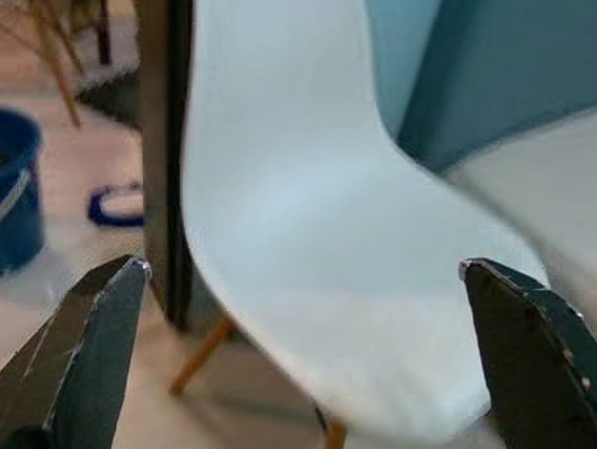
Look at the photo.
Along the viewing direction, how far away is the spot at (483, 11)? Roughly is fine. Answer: 0.83 m
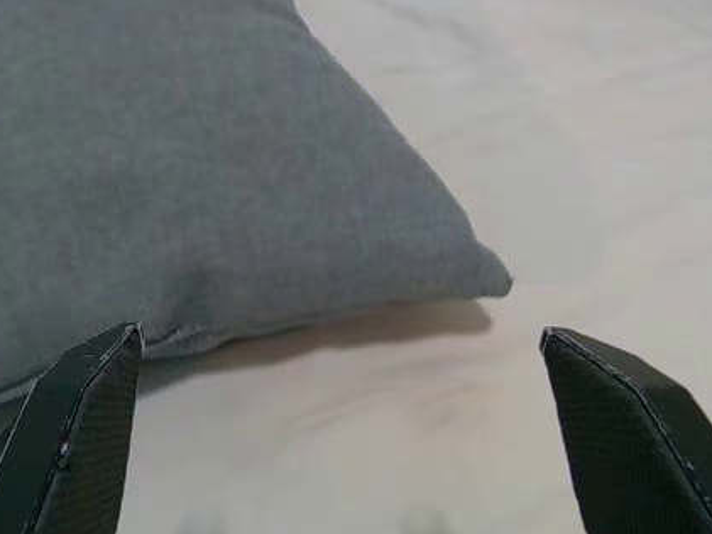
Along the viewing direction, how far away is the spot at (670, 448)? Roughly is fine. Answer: 0.08 m
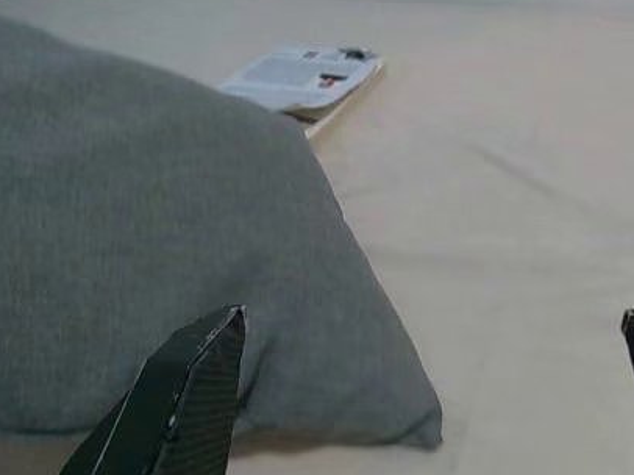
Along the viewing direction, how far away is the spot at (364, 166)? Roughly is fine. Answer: 0.53 m
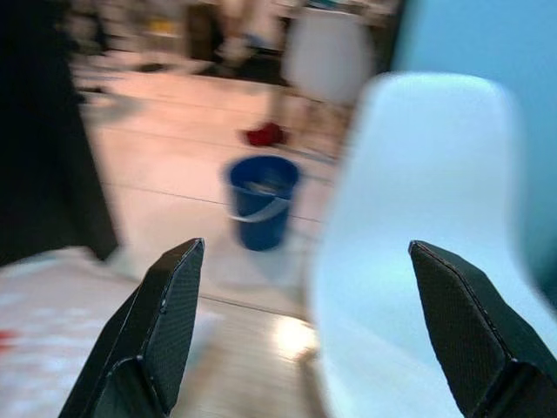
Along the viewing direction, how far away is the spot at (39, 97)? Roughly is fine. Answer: 0.84 m
